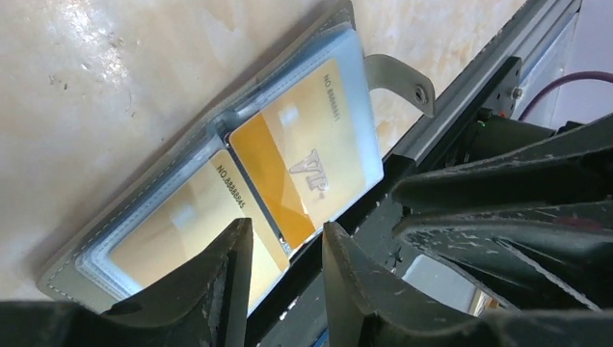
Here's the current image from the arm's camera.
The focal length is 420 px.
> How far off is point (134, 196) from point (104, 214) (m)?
roughly 0.011 m
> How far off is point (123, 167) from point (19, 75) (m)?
roughly 0.041 m
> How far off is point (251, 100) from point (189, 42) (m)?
roughly 0.029 m
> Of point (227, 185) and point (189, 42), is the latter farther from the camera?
no
